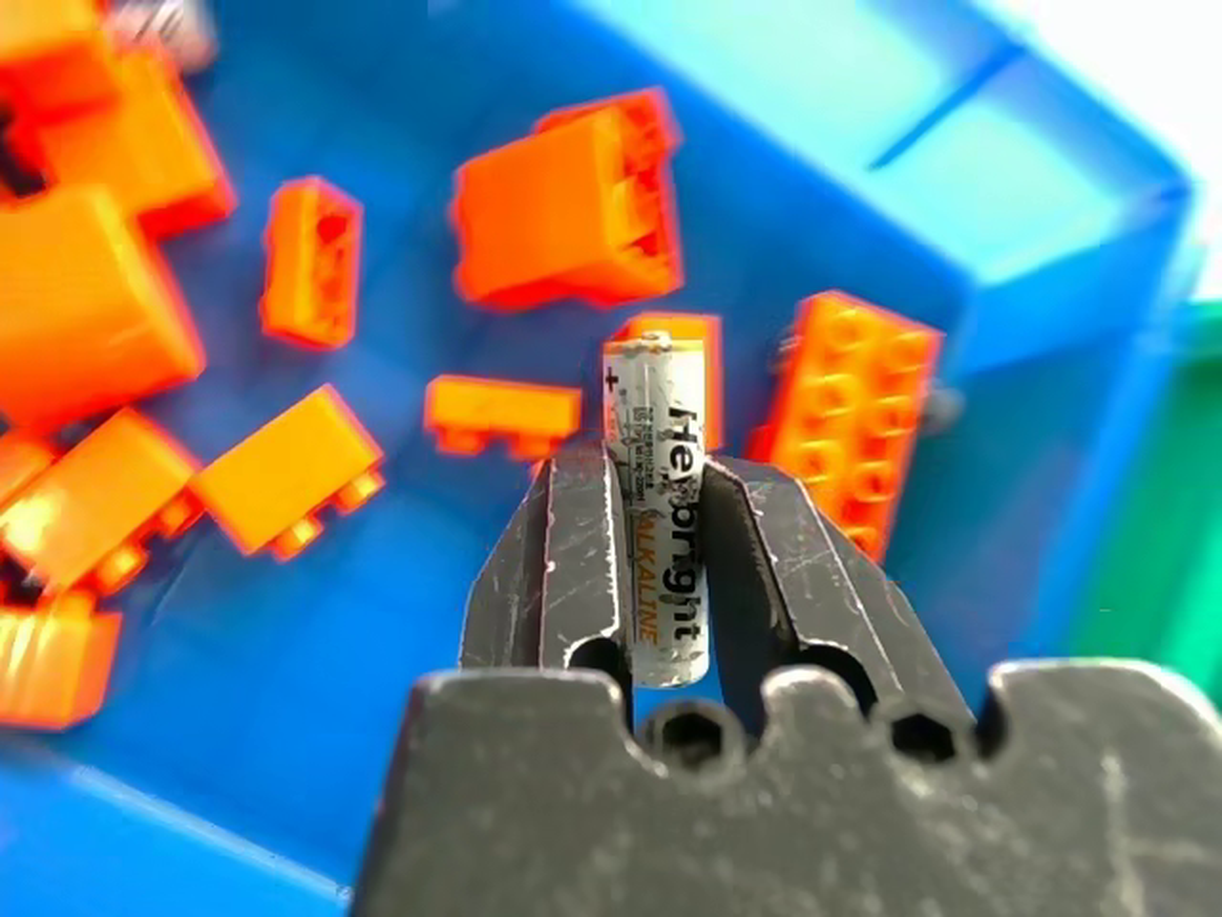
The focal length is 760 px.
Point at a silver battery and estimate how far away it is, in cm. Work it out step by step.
Position in the image: (652, 373)
Edges: (653, 333), (659, 686)
Apparent size = √((659 − 653)² + (686 − 333)²) = 353 px
Actual size ≈ 5.0 cm
Depth = focal length × actual size / apparent size = 760 × 5.0 / 353 = 10.8 cm
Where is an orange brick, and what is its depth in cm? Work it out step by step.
Position in the image: (312, 459)
Edges: (226, 529), (362, 428)
Apparent size = √((362 − 226)² + (529 − 428)²) = 169 px
Actual size ≈ 3.3 cm
Depth = focal length × actual size / apparent size = 760 × 3.3 / 169 = 14.8 cm
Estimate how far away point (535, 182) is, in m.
0.16
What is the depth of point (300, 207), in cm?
15.3
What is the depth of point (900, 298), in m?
0.20
